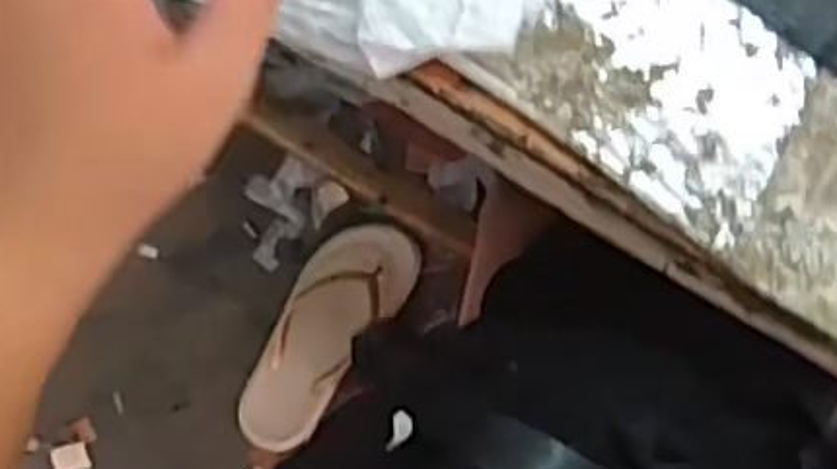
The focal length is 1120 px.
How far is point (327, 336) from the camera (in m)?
1.108
